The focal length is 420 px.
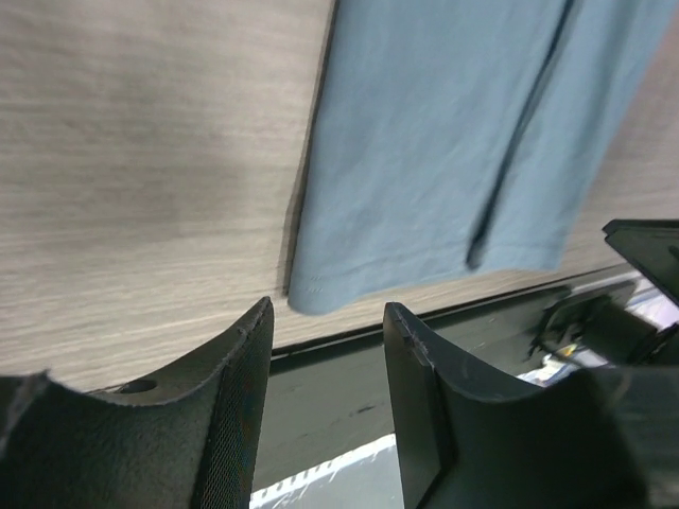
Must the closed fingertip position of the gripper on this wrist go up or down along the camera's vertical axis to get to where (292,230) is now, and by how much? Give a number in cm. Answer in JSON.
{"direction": "up", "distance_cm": 3.1}

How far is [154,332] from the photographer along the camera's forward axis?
0.18 metres

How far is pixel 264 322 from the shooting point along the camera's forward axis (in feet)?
0.41

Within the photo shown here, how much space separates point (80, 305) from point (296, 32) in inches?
5.23

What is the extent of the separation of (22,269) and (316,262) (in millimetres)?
114

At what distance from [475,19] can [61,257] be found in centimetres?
20.4

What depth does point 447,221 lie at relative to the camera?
256 millimetres

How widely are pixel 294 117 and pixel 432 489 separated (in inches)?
5.57

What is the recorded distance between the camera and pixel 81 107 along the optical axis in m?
0.13

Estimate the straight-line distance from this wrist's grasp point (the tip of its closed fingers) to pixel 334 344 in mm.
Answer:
115

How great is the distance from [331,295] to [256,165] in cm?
7.5

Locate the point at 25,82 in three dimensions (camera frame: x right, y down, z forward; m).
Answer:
(-0.091, -0.051, 0.119)

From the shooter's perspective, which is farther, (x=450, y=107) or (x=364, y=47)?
(x=450, y=107)

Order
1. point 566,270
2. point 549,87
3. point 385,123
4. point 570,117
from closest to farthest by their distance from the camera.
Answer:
1. point 385,123
2. point 549,87
3. point 570,117
4. point 566,270

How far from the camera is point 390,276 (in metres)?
0.25

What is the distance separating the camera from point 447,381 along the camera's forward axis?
7.6cm

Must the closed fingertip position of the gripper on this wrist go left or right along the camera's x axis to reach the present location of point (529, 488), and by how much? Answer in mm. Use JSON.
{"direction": "right", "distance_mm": 25}

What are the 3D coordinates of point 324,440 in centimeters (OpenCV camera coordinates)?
(-1.2, 13.3, 30.1)

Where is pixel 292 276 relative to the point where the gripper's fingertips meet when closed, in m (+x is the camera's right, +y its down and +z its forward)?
(-0.020, -0.009, 0.056)

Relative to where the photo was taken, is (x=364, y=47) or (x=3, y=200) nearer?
(x=3, y=200)

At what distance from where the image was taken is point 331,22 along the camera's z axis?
160mm

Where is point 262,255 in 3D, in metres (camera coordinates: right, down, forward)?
(-0.036, -0.001, 0.195)

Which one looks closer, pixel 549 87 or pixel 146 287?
pixel 146 287

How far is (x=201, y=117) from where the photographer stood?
0.15m

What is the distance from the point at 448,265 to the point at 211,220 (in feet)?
0.54

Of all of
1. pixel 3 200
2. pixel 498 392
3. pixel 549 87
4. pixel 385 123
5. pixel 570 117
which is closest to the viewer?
pixel 498 392

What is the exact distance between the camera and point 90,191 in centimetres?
14.2
